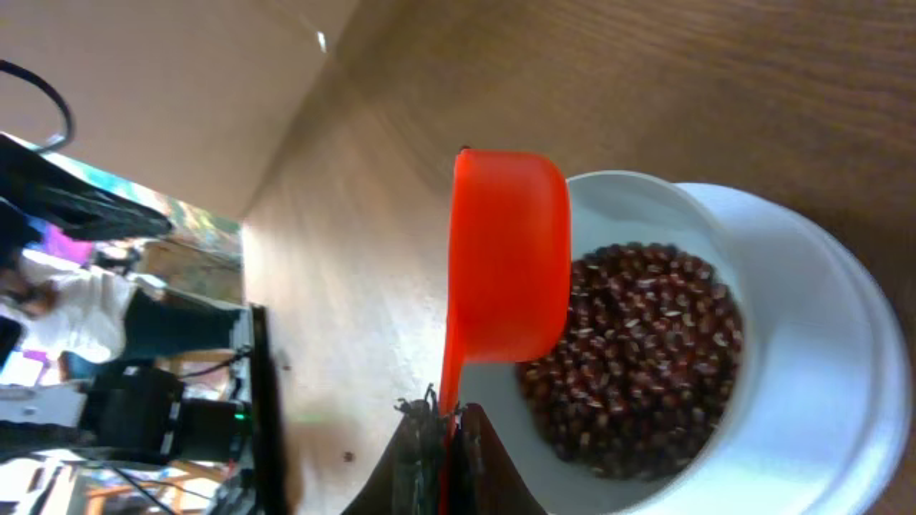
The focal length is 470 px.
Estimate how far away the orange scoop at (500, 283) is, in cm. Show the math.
Actual span ≈ 2.5 cm
Opposite edges: (450, 280), (568, 288)
Apparent span = √((568 - 450)² + (288 - 280)²) = 118 px
Depth = focal length · actual span / apparent span = 470 · 2.5 / 118 = 10.0 cm
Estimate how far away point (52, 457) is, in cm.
39.2
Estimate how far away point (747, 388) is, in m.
0.12
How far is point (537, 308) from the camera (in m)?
0.10
